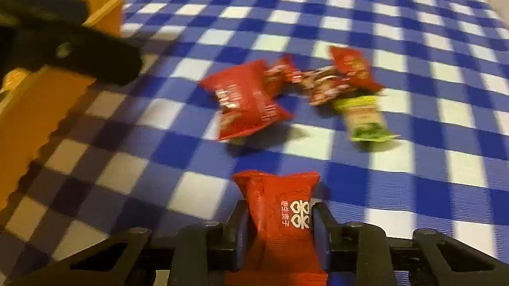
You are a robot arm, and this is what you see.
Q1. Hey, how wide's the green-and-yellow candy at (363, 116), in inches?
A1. 1.0 in

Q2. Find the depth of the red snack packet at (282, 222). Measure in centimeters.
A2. 12.8 cm

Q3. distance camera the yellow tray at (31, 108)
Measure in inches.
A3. 6.9 in

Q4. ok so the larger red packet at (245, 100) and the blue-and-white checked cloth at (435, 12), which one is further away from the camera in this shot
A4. the blue-and-white checked cloth

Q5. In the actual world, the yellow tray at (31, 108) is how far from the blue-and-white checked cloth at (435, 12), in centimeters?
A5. 42.6 cm

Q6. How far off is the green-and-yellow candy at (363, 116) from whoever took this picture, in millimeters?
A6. 214 mm

